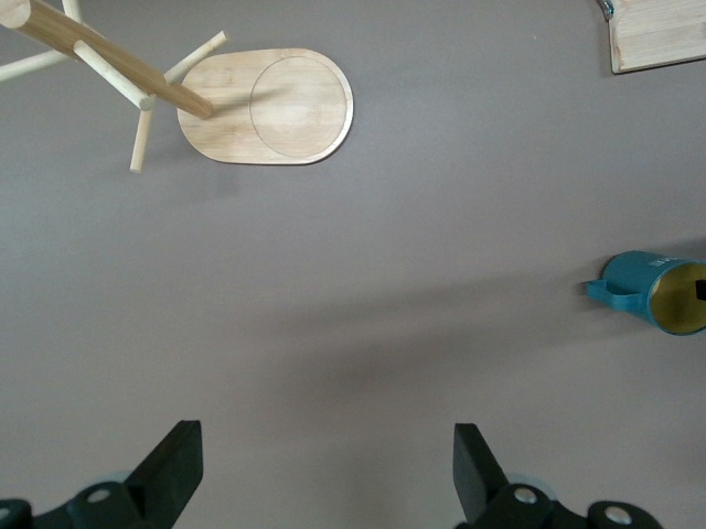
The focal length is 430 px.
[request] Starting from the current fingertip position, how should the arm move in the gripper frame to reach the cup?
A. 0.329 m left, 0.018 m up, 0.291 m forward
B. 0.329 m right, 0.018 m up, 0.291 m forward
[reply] B. 0.329 m right, 0.018 m up, 0.291 m forward
